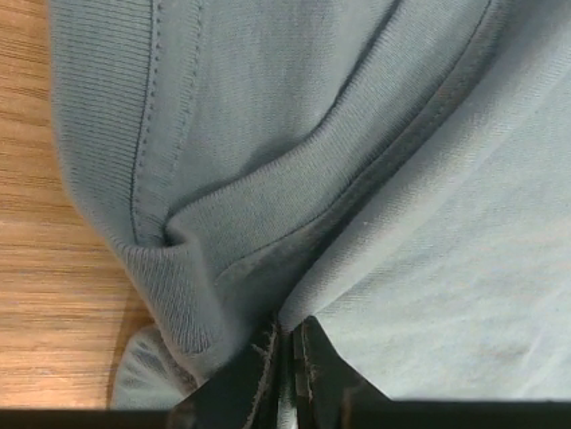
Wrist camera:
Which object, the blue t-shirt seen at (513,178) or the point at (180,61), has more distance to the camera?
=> The blue t-shirt seen at (513,178)
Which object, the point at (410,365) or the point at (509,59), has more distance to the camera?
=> The point at (410,365)
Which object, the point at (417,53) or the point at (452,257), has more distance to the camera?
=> The point at (452,257)
